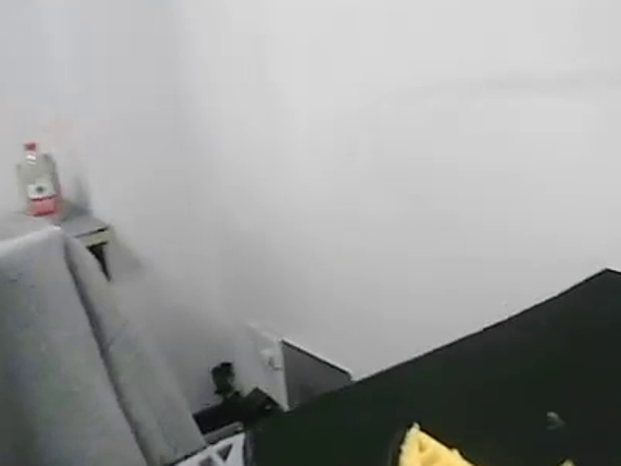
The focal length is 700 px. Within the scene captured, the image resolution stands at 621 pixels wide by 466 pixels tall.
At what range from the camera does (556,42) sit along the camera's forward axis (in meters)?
0.907

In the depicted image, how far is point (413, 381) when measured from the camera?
1.931 ft

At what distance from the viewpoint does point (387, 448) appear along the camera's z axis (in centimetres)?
51.5

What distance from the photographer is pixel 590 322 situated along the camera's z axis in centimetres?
62.8

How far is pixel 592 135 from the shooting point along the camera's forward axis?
89.4 cm

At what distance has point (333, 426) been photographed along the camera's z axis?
0.551 metres

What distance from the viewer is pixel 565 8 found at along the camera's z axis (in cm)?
88.1

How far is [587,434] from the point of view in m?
0.495
